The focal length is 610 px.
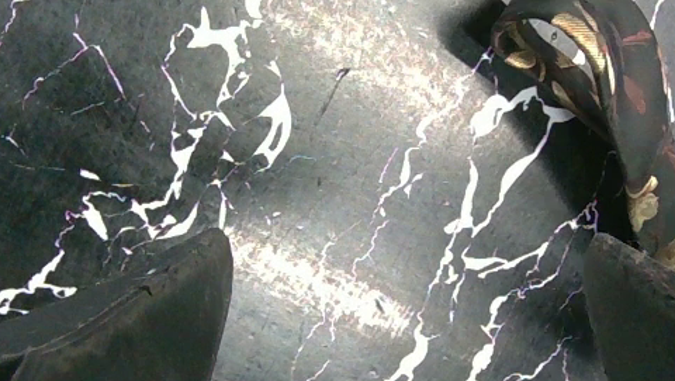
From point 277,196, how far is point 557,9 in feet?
0.398

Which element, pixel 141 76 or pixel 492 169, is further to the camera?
pixel 492 169

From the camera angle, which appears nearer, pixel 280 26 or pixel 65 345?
pixel 65 345

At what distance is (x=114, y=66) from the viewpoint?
0.700 ft

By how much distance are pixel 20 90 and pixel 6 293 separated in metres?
0.069

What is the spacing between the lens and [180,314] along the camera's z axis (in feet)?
0.399

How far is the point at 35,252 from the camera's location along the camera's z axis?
0.723ft

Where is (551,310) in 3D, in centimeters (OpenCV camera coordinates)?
(10.1, 5.6, 27.7)

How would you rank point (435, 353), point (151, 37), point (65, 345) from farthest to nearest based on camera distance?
point (435, 353) > point (151, 37) > point (65, 345)

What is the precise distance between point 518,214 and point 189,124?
0.142m

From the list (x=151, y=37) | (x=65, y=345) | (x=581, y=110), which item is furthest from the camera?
(x=581, y=110)

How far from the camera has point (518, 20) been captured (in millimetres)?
212

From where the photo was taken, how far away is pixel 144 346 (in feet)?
0.349

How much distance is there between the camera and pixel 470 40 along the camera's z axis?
0.240 meters

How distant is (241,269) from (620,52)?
15.9cm

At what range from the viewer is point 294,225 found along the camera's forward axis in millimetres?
240

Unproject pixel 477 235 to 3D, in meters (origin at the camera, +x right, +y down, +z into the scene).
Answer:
(0.061, 0.019, 0.259)

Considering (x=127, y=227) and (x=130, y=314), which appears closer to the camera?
(x=130, y=314)

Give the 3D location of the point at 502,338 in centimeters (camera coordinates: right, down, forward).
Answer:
(7.6, 6.8, 27.3)

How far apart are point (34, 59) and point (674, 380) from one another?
0.204 metres

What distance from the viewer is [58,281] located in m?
0.224

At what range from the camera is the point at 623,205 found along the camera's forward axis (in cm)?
27.5
